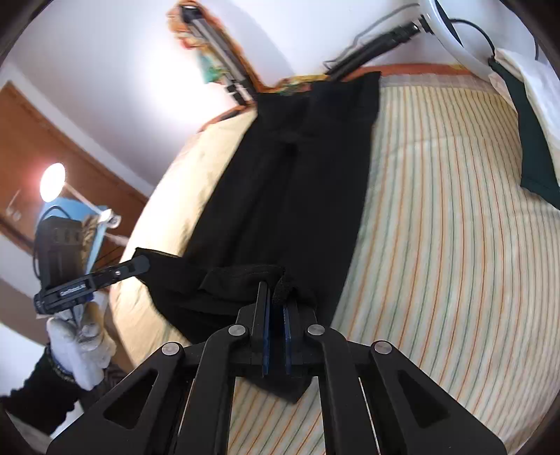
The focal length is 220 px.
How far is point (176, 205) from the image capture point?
1.202 feet

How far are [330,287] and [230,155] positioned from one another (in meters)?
0.282

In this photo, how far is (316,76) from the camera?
0.345 metres

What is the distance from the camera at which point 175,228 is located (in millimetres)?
329

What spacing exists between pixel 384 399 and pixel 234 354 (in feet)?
0.174

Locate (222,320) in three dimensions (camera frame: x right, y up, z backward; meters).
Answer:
(-0.044, -0.069, -0.154)

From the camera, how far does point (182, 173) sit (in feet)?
1.420

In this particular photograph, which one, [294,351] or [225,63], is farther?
[225,63]

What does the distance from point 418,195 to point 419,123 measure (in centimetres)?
9.9

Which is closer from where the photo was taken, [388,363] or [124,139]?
[388,363]

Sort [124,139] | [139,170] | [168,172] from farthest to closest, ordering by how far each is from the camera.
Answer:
1. [139,170]
2. [124,139]
3. [168,172]

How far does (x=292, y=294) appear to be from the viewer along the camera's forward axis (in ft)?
0.341

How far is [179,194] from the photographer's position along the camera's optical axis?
38.6 cm

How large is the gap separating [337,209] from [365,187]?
35 mm

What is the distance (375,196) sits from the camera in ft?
0.553

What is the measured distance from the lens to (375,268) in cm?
14.4

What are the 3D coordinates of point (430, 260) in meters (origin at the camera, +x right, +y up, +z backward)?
(0.107, -0.020, -0.122)
